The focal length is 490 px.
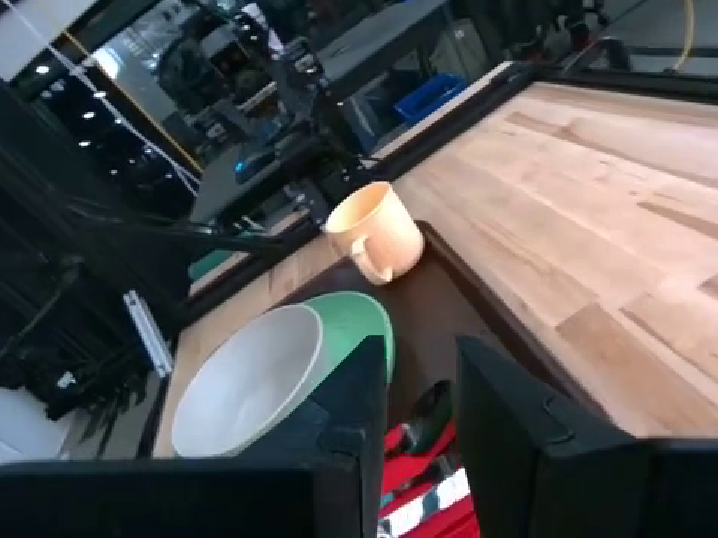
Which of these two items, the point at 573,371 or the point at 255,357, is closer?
the point at 573,371

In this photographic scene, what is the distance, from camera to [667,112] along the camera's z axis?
503 millimetres

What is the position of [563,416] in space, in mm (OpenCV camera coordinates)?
(28, 20, 66)

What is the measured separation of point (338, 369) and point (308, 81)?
2.045ft

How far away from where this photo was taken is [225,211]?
1.09 metres

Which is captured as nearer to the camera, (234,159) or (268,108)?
(268,108)

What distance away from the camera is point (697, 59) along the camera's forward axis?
2243 mm

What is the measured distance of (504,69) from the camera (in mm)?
823

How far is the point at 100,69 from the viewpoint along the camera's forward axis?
3473 millimetres

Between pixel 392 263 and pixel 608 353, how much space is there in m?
0.25

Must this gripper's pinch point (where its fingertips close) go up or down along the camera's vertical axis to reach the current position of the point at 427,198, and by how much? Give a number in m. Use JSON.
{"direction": "up", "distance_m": 0.119}

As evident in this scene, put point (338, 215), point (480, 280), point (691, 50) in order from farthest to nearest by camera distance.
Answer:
point (691, 50), point (338, 215), point (480, 280)

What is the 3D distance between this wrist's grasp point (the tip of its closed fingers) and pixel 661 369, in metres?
0.27

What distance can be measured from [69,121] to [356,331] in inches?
151.36

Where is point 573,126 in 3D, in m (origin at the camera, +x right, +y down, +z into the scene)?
(0.268, -0.178, 0.598)

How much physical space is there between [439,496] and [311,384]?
0.435 ft

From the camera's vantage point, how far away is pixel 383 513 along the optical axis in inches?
12.97

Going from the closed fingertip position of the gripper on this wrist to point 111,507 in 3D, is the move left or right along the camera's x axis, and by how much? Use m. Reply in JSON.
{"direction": "left", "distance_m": 0.031}

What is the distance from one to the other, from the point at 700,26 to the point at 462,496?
3.11m

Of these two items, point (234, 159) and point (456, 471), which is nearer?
point (456, 471)

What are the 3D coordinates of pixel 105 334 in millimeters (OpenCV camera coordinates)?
(-462, 119, 891)

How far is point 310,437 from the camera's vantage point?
6.2cm

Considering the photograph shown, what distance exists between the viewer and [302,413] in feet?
0.23

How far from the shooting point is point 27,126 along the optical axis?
8.831 feet

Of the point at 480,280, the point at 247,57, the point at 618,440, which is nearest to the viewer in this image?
the point at 618,440

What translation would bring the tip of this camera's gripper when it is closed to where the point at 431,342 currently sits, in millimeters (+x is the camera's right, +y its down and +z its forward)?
(54, 49, 335)

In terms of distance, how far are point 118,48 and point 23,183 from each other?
338.5 centimetres
